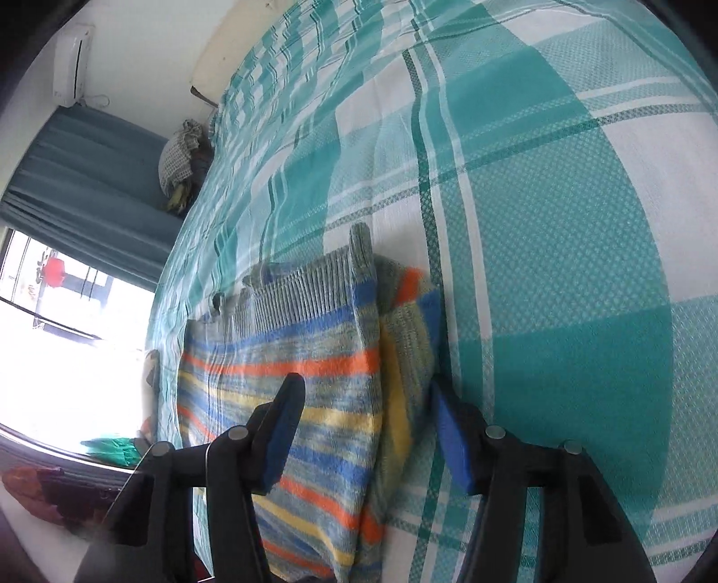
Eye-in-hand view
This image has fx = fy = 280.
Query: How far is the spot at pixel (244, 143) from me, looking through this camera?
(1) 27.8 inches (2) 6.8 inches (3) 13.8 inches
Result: 1
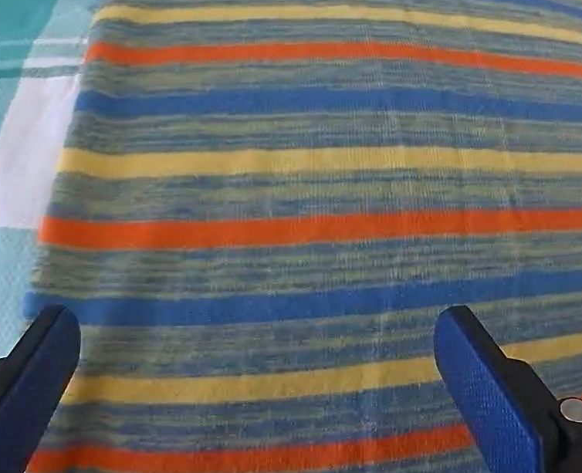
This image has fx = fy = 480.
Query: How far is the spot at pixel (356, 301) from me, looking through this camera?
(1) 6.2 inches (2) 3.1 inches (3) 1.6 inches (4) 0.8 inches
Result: 1
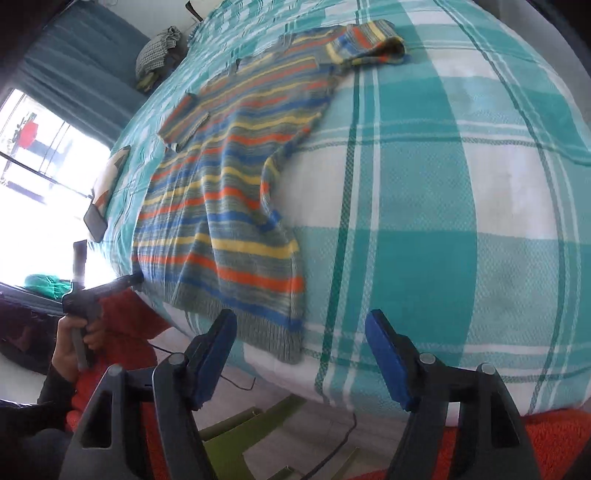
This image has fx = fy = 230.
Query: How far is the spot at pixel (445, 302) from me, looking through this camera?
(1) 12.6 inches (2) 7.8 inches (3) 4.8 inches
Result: 3
